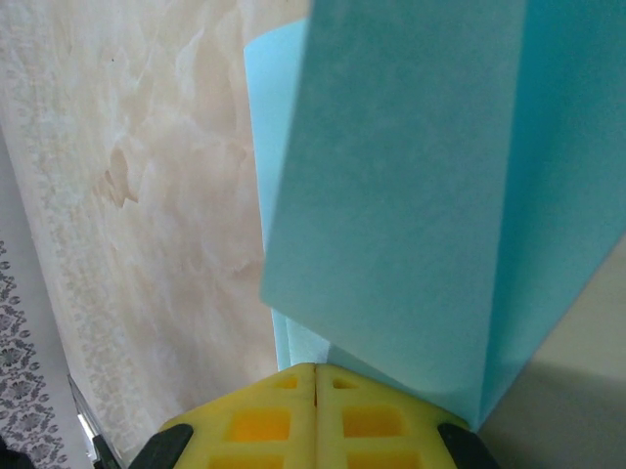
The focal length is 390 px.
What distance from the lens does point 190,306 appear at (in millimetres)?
153

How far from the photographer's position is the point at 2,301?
604 mm

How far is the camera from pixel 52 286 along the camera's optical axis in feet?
1.736

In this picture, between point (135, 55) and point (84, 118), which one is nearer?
point (135, 55)

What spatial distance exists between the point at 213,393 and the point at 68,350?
509 mm

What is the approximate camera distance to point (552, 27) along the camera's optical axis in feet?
0.153

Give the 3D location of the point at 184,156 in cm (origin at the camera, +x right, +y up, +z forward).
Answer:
(-4.2, 2.7, 12.6)

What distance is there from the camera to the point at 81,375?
1.659 feet

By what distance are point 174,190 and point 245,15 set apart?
70 mm

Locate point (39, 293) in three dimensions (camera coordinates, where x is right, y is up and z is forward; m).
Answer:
(-0.455, -0.091, 0.633)

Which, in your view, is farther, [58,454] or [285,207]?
[58,454]

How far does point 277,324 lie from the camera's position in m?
0.104

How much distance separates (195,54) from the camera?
10.6 cm

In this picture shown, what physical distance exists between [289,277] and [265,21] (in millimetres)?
58

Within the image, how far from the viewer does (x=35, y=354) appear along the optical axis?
63.4cm

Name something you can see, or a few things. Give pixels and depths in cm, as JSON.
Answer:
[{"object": "turquoise paper", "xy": [411, 194], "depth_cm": 6.6}]

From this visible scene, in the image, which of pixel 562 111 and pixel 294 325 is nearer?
pixel 562 111
